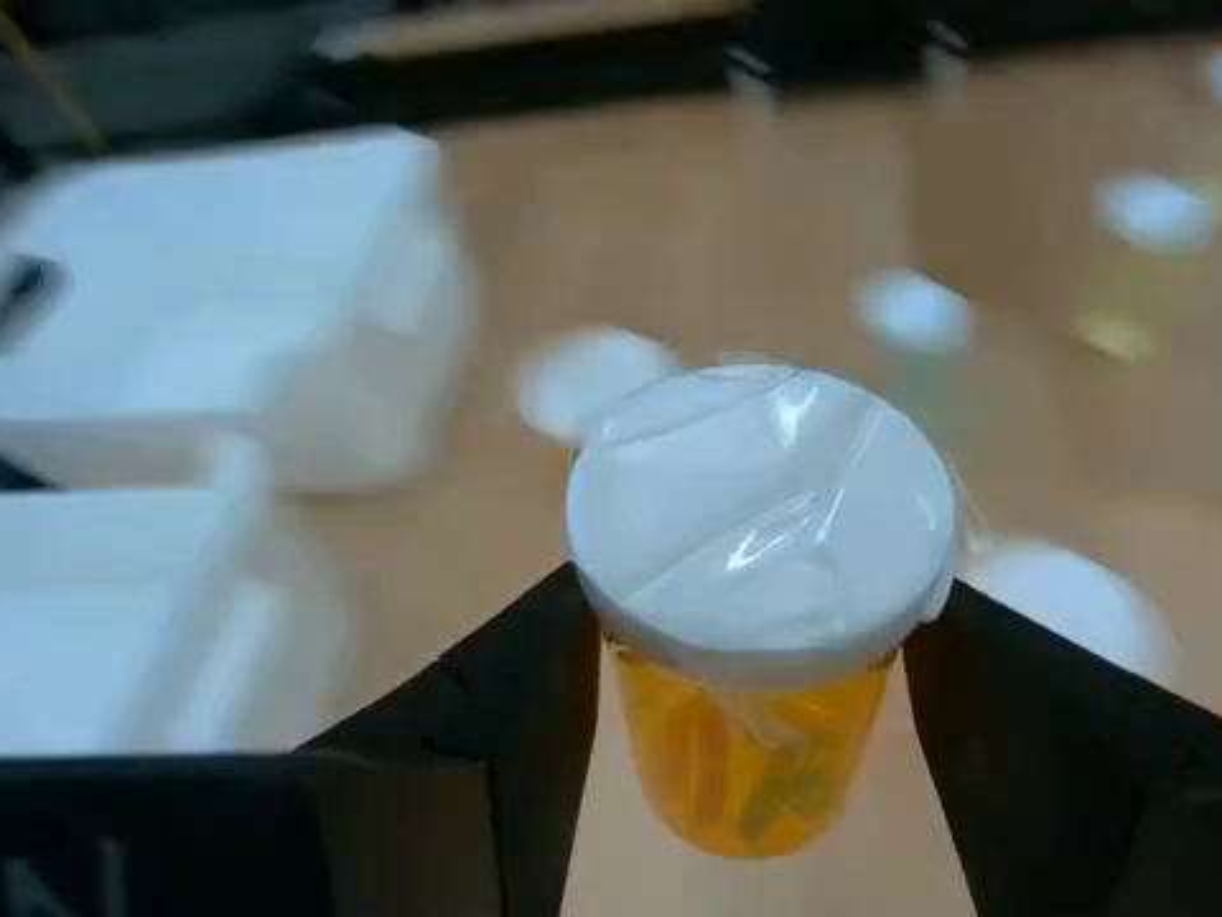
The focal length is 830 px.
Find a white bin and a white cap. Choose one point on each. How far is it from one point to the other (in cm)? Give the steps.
White bin: pixel (204, 291), depth ≈ 41.4 cm
White cap: pixel (765, 518), depth ≈ 9.1 cm
Difference in the image plane ≈ 27.1 cm
Depth difference = 41.4 - 9.1 = 32.3 cm
Distance = √(difference in the image plane² + depth difference²) = √(27.1² + 32.3²) = 42.2 cm
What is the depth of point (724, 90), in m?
0.484
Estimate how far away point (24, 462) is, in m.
0.327
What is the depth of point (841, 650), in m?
0.083
